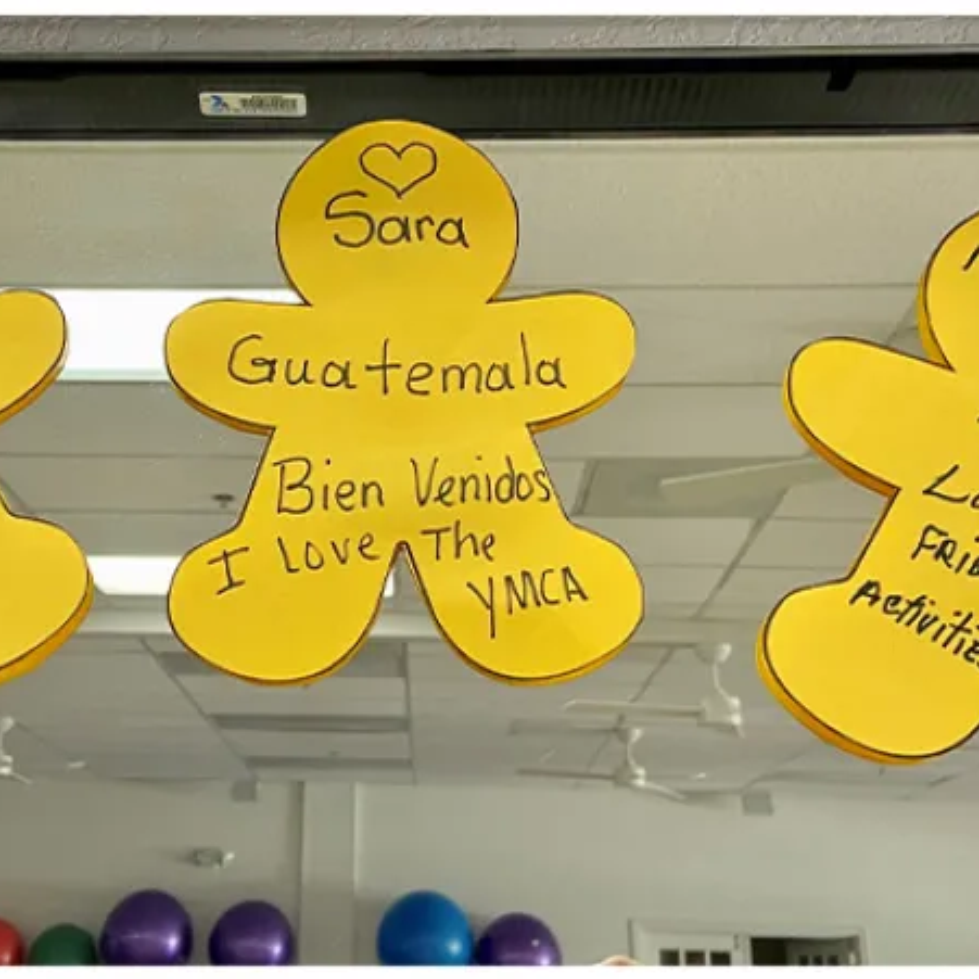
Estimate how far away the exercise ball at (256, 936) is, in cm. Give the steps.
Endpoints: (208, 940), (295, 940)
True size ≈ 39.4 cm
Apparent size = 295 - 208 = 87 px
Focal length ≈ 1240 px
Distance from the camera = focal length × true size / apparent size = 1240 × 39.4 / 87 = 561.6 cm
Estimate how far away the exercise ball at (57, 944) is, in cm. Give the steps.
Endpoints: (28, 946), (96, 946)
True size ≈ 31.4 cm
Apparent size = 96 - 28 = 68 px
Distance from the camera = focal length × true size / apparent size = 1240 × 31.4 / 68 = 572.6 cm
